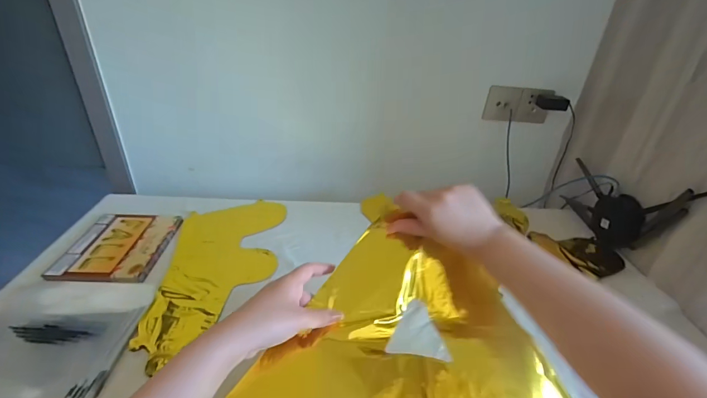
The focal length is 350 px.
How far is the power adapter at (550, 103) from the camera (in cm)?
90.2
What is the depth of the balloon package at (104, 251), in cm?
68.8
